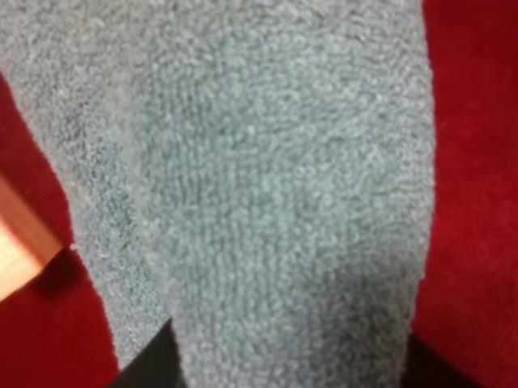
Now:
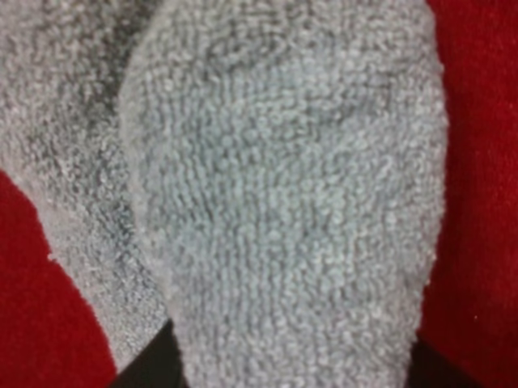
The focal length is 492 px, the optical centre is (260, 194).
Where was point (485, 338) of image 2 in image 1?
[446, 293]
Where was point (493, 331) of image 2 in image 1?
[452, 290]
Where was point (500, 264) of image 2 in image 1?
[473, 252]
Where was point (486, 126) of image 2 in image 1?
[500, 167]
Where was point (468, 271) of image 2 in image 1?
[453, 250]
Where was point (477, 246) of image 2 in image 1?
[464, 237]
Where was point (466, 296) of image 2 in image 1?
[446, 264]
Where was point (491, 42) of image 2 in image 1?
out of view
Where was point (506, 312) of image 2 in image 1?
[464, 282]
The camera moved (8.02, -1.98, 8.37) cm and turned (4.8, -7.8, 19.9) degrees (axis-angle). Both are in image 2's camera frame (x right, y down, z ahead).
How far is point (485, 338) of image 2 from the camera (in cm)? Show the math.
Same point in image 1: (446, 293)
Lens distortion: small
Corrected for the turn = (446, 293) rotated by (-4.8, 7.8, -19.9) degrees = (562, 256)
Disparity in y = 256 - 338 = -82 px
Pixels from centre = 256 - 194 = 62 px
Depth = (focal length × move down - pixels from centre × move ahead) / disparity = (492 × (-1.98) - 62 × 8.37) / (-82) = (-974.16 - 518.94) / (-82) = -1493.1 / (-82) = 18.2 cm
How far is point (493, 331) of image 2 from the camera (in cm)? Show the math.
Same point in image 1: (452, 290)
Lens distortion: small
Corrected for the turn = (452, 290) rotated by (-4.8, 7.8, -19.9) degrees = (568, 251)
Disparity in y = 251 - 331 = -80 px
Pixels from centre = 251 - 194 = 57 px
Depth = (focal length × move down - pixels from centre × move ahead) / disparity = (492 × (-1.98) - 57 × 8.37) / (-80) = (-974.16 - 477.09) / (-80) = -1451.25 / (-80) = 18.1 cm
